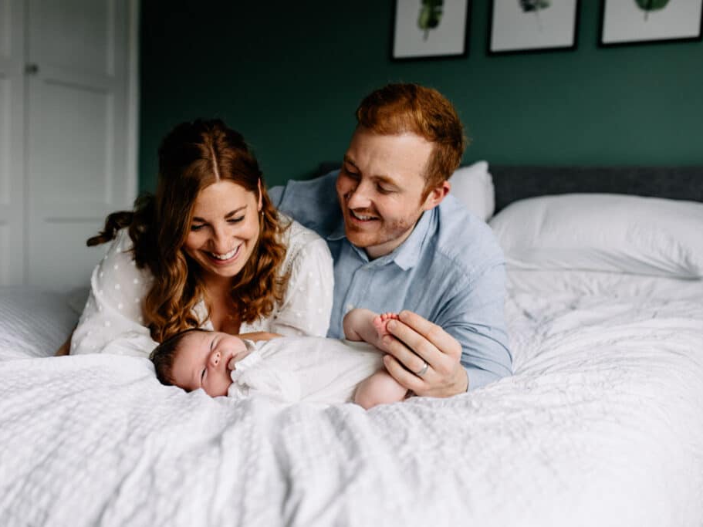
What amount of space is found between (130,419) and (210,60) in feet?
11.3

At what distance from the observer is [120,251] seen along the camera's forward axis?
1.59 meters

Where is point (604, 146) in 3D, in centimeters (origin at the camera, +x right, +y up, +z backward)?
(111, 51, -294)

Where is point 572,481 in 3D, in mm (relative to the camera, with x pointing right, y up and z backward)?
(282, -280, -860)

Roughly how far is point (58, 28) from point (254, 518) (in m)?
3.80

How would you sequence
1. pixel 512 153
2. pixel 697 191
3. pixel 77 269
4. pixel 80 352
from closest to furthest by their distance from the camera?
pixel 80 352 → pixel 697 191 → pixel 512 153 → pixel 77 269

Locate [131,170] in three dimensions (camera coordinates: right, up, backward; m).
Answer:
(-1.43, 0.60, -4.35)

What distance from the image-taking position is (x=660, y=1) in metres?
2.77

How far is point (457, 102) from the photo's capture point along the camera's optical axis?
326 cm

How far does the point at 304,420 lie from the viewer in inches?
37.9

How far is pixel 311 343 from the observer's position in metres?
1.40

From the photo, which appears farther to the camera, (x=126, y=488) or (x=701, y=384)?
(x=701, y=384)

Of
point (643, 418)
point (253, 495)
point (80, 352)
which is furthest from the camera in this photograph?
point (80, 352)

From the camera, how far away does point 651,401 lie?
1.23 metres

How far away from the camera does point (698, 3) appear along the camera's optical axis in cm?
272

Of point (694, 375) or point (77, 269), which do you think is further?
point (77, 269)

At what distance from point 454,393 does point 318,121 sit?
2.69 m

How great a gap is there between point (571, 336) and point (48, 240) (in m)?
3.14

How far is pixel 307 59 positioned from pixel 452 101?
3.08 ft

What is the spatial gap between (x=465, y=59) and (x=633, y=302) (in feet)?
5.04

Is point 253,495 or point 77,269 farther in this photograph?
point 77,269

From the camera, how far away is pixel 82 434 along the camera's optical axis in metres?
0.92

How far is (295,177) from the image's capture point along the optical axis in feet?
12.4
